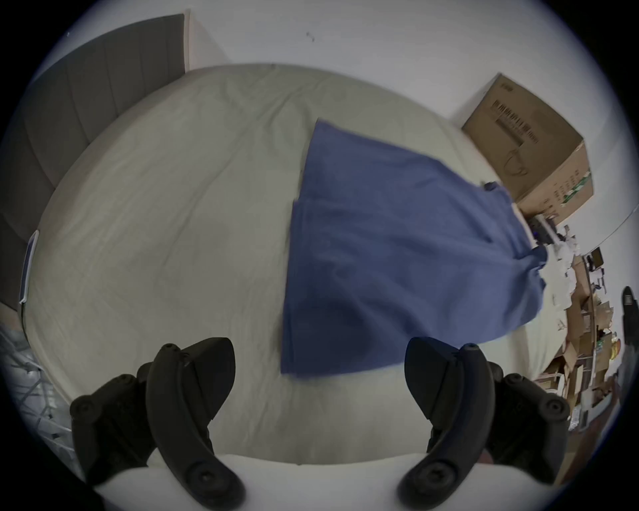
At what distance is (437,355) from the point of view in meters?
0.07

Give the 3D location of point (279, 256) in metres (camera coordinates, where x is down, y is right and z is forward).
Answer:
(0.001, -0.036, 0.169)

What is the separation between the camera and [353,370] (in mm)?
139

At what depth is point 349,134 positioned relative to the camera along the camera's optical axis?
287 millimetres

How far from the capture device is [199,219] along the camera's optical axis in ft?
0.55

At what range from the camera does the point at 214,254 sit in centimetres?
15.6

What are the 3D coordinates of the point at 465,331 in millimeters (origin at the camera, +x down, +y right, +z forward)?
(94, 182, 178)

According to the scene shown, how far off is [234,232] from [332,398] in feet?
0.56

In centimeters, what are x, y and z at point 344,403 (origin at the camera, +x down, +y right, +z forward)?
(12.3, 2.1, 12.6)

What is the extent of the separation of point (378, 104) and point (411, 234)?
475mm

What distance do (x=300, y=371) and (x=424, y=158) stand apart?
419 mm

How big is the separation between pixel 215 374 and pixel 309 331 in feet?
0.29

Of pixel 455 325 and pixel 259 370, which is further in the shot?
pixel 455 325

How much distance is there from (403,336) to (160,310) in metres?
0.23

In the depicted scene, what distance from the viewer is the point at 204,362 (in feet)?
0.21

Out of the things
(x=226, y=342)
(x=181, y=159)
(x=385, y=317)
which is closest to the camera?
(x=226, y=342)

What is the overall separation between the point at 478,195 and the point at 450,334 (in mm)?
366

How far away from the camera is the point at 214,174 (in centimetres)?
19.3

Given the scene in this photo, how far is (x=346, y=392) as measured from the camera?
0.13 meters

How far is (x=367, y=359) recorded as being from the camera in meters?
0.14

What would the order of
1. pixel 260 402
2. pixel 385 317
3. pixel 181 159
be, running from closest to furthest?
pixel 260 402
pixel 385 317
pixel 181 159

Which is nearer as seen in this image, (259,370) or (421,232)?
(259,370)

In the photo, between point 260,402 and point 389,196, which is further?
point 389,196
